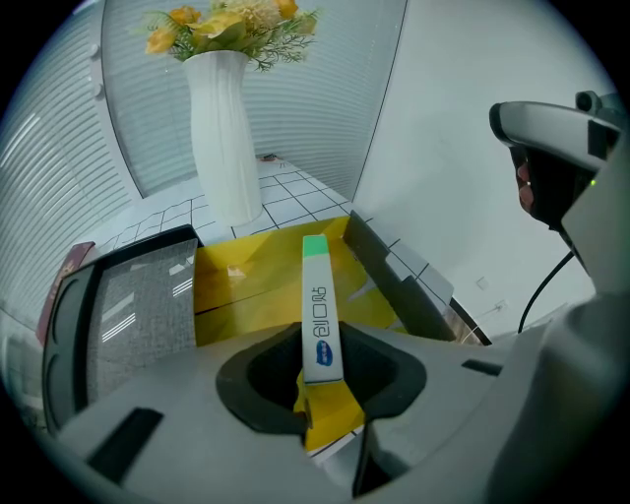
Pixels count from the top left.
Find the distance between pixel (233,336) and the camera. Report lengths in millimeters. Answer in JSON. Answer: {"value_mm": 125}
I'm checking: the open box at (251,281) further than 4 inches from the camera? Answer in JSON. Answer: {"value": true}
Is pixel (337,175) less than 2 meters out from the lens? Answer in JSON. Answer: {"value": true}
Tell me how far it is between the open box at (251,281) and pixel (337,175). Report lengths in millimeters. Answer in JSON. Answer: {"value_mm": 802}
